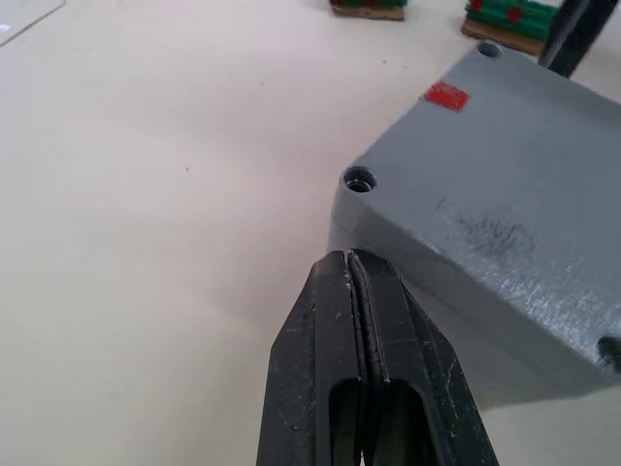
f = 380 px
How far is pixel (467, 245) from where the picture was taken? Tell me briefly. 3.1 inches or so.
Taking depth into account, what's the distance between pixel (377, 310) and pixel (277, 342)? Tell me briefly. approx 0.7 inches
Say whether pixel (377, 310) is located less than 6 inches from the camera that shot this. Reply YES or NO. YES
Estimate depth: pixel (421, 239). Tell me briefly. Around 3.1 inches.
Is pixel (379, 344) less than 2 inches away from where the picture was taken? Reply YES or NO. NO
does the camera sit more than 3.9 inches from pixel (277, 342)
Reply YES or NO. NO
Quick sanity check: pixel (404, 215) more than 2 inches out from the camera? Reply YES or NO. YES
